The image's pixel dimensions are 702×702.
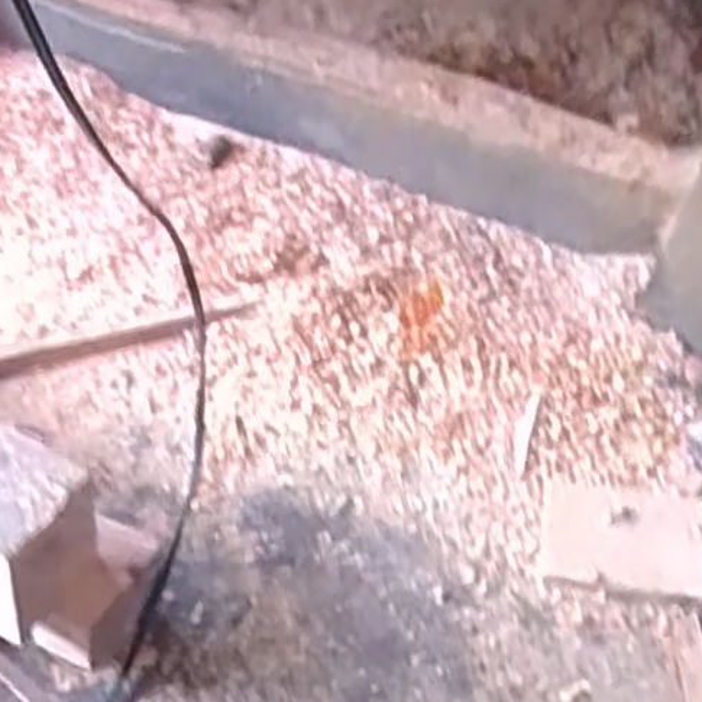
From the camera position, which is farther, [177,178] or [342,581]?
[177,178]

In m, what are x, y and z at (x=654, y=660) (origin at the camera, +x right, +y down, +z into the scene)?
(0.231, 0.240, 0.780)

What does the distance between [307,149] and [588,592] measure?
0.552 m

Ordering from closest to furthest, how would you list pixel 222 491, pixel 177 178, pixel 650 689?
1. pixel 650 689
2. pixel 222 491
3. pixel 177 178

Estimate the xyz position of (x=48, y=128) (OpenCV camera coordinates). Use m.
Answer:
(-0.346, -0.254, 1.105)

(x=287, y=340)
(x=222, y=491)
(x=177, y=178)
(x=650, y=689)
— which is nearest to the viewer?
(x=650, y=689)

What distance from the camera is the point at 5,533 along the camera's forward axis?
59.9 centimetres

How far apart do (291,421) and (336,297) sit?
13.9 cm

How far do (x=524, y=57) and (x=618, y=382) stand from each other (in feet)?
1.330

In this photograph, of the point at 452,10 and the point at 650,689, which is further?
the point at 452,10

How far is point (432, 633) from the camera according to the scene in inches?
30.70

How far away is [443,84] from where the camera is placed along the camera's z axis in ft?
3.303

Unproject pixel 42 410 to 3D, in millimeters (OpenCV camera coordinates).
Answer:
(-291, 55, 892)

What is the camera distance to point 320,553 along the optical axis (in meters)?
0.813

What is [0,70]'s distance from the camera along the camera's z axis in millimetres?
1129

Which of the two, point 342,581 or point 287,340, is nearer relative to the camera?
point 342,581

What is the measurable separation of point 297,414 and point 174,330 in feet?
0.480

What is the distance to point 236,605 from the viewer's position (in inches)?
30.68

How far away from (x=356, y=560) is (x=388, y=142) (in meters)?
0.447

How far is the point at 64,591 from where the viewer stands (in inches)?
25.66

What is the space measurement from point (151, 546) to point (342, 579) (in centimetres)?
17.0

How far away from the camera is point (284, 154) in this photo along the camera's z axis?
1.080m

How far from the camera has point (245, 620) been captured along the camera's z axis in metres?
0.771
